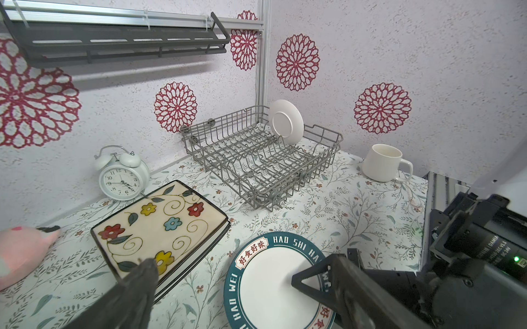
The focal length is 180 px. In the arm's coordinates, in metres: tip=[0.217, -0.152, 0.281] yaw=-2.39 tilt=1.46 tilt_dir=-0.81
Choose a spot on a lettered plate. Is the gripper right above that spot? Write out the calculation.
Lettered plate: at (264, 303)
Going straight down, the gripper lands: below the picture
Gap right in the picture: about 0.029 m
Gap up in the picture: about 0.091 m
Picture right, in the arm's axes = (cos(yaw), sin(yaw)) = (cos(-2.39), sin(-2.39)) = (-0.731, -0.683)
Picture up, in the arm's axes = (-sin(yaw), cos(yaw)) = (0.683, -0.731)
Move = gap right * picture right + gap up * picture up = 0.029 * (-0.731, -0.683) + 0.091 * (0.683, -0.731) = (0.041, -0.086) m
Goal = tip + move = (0.217, -0.152) + (0.041, -0.086) = (0.258, -0.238) m
Distance to move = sqrt(0.041^2 + (-0.086)^2) = 0.095 m
Lined up (within 0.02 m)? 0.095 >= 0.02, so no
